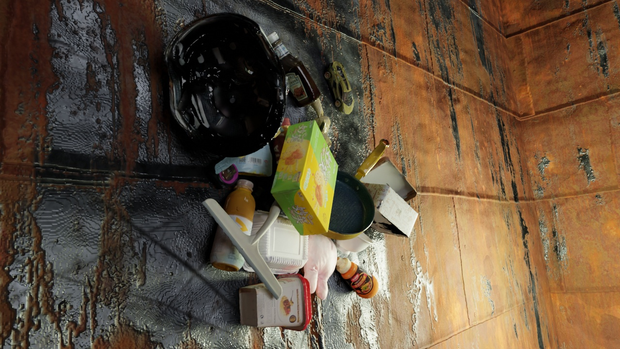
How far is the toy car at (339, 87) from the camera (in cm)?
129.9
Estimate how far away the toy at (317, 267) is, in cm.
107.9
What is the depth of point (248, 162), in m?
0.950
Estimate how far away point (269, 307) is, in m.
0.869
